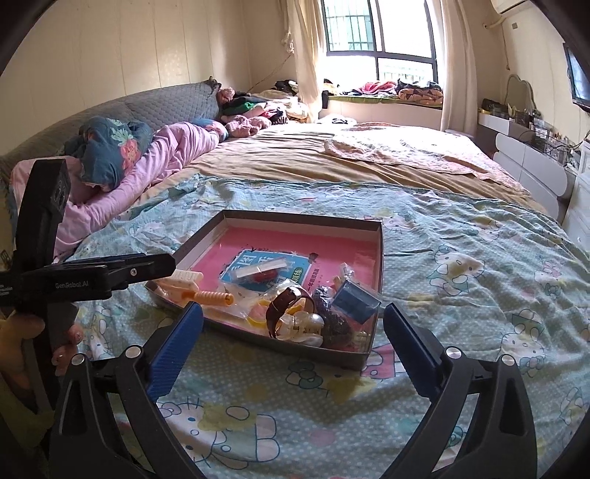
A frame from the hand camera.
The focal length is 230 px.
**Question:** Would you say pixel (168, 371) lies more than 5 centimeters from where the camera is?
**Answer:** Yep.

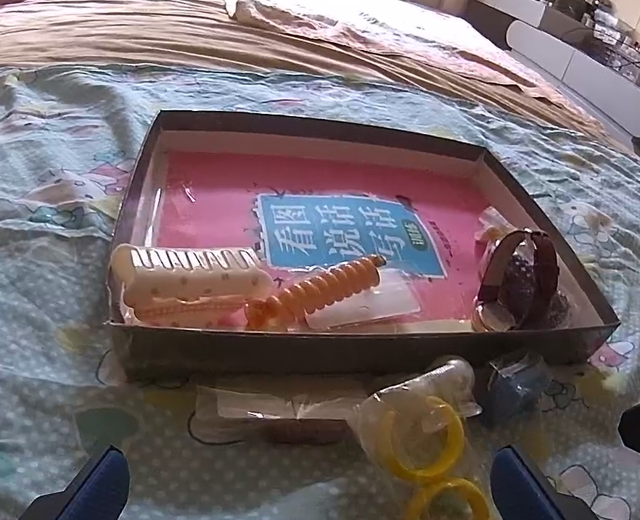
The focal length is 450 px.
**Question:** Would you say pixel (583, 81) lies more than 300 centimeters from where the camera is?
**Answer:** Nope.

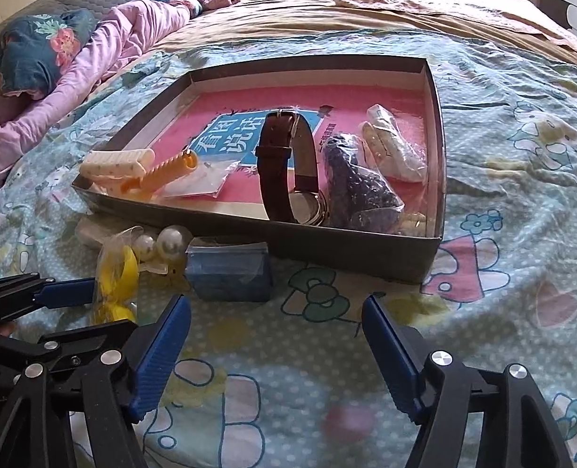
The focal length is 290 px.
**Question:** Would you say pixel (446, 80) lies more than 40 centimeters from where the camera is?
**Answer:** Nope.

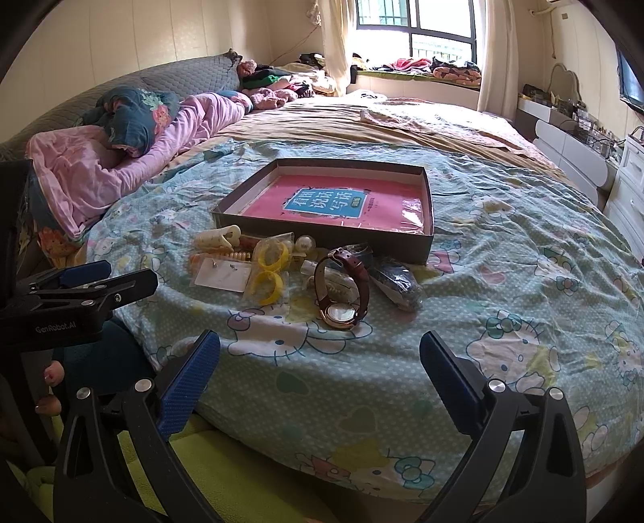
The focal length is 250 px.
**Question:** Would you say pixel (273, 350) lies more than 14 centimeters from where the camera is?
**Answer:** Yep.

